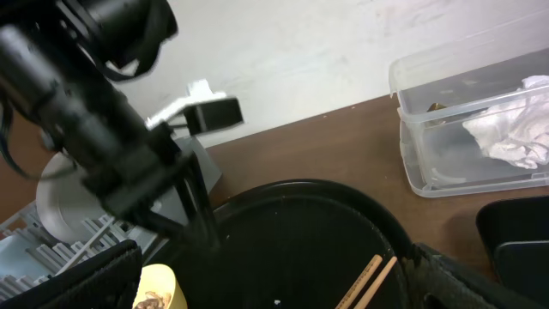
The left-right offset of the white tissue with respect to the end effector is 0.22 meters right.
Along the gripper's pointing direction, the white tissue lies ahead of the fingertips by 0.17 meters.
